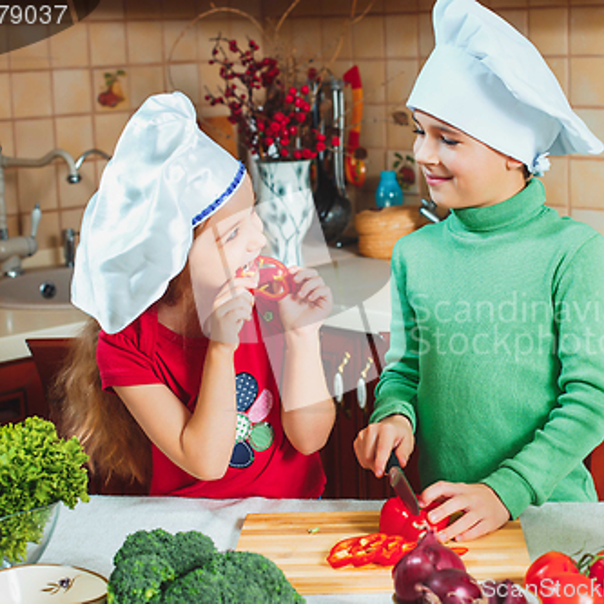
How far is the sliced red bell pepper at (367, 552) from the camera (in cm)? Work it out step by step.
Endpoints: (352, 565), (388, 536)
Actual span ≈ 4.1 cm
Span in the image = sqrt((388 - 352)^2 + (565 - 536)^2) = 46 px
Focal length ≈ 880 px
Depth = focal length * actual span / span in the image = 880 * 4.1 / 46 = 78.4 cm
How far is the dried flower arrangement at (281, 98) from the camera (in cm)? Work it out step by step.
Endpoints: (214, 38), (340, 143)
Actual span ≈ 37.3 cm
Span in the image = sqrt((340 - 214)^2 + (143 - 38)^2) = 164 px
Depth = focal length * actual span / span in the image = 880 * 37.3 / 164 = 200.1 cm
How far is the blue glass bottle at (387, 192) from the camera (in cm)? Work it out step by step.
Endpoints: (388, 170), (388, 207)
Actual span ≈ 9.2 cm
Span in the image = 207 - 170 = 37 px
Depth = focal length * actual span / span in the image = 880 * 9.2 / 37 = 218.8 cm
